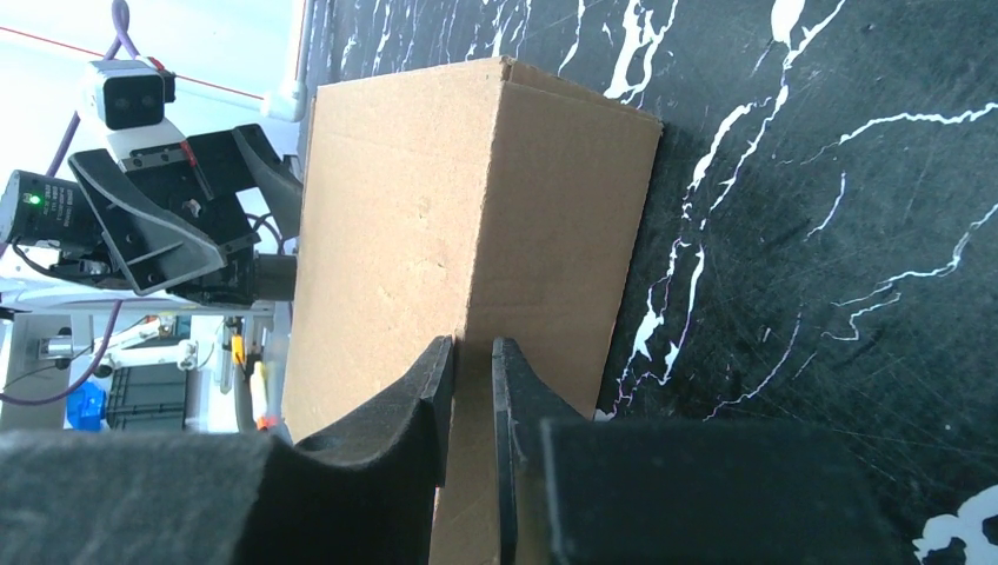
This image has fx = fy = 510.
Determine the left-right offset of the box seen at <479, 171> from the fingertips.
-> right: 3 mm
Need depth of the box seen at <479, 171> from the camera.
A. 136 mm
B. 461 mm
C. 74 mm
D. 251 mm
-> A
